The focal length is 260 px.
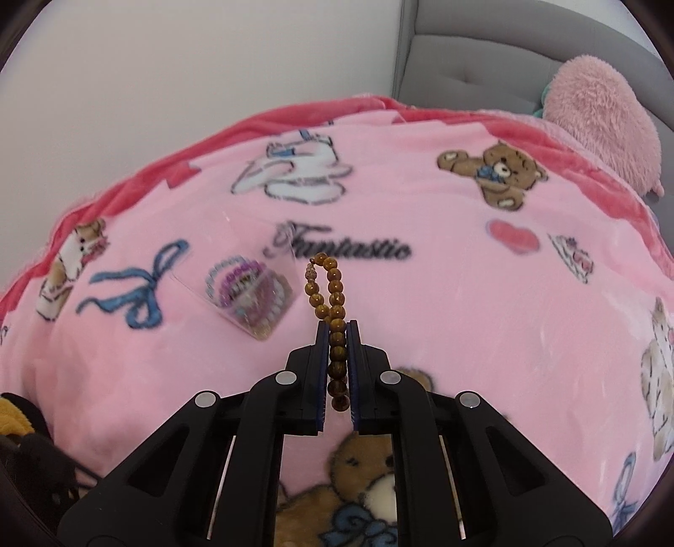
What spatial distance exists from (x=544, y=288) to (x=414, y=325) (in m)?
0.172

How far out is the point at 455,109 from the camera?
28.30 inches

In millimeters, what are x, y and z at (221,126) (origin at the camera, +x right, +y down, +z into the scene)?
(-339, -416, 640)

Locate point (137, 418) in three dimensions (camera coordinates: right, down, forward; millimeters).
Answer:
(-185, 142, 155)

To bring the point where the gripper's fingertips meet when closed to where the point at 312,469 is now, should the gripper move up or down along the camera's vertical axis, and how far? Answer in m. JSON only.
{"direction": "down", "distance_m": 0.111}

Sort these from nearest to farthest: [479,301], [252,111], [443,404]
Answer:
1. [443,404]
2. [479,301]
3. [252,111]

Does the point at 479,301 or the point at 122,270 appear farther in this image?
the point at 122,270

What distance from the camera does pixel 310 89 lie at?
732 mm

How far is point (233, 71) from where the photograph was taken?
0.548 m

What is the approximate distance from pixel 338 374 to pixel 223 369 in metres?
0.146

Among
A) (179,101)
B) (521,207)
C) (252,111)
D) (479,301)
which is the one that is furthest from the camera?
(252,111)

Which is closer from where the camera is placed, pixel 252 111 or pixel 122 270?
pixel 122 270

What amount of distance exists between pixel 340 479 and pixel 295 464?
0.035 m

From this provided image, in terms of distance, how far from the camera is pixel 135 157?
51.8 cm

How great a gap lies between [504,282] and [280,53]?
84.1cm

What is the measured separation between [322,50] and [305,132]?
17.66 inches

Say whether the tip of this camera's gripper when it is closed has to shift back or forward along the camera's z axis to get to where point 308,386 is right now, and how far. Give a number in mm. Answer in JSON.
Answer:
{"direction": "back", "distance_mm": 51}

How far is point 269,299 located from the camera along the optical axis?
9.46 inches

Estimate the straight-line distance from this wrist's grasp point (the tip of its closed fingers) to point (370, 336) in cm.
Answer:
9.9

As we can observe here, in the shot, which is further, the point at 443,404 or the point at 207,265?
the point at 207,265

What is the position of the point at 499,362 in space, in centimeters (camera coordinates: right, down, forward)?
(14.6, 8.7, 18.6)

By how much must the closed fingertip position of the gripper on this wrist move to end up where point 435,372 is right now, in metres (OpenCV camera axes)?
(0.082, 0.053, 0.062)

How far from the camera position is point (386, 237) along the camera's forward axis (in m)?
0.294

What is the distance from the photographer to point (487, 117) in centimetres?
45.9

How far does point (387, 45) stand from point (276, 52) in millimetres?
497

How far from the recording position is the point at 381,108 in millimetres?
673

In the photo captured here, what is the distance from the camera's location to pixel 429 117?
1.784 ft
